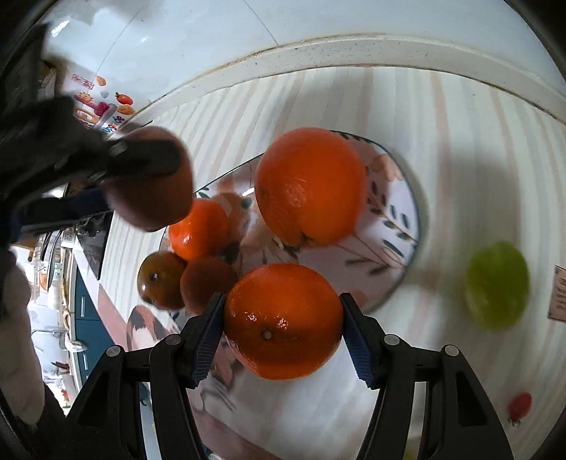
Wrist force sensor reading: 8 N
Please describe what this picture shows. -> A black gripper is at an orange, round fruit-like object beside a patterned plate holding similar objects, while a second dark gripper at the left holds a brownish round object above a striped table surface.
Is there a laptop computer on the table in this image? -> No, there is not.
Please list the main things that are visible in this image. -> Round fruit-like objects, a plate, black grippers, a striped table surface
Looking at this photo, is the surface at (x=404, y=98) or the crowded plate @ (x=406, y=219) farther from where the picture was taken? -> The surface at (x=404, y=98)
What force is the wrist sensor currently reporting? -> The wrist force sensor is reporting 8 N.
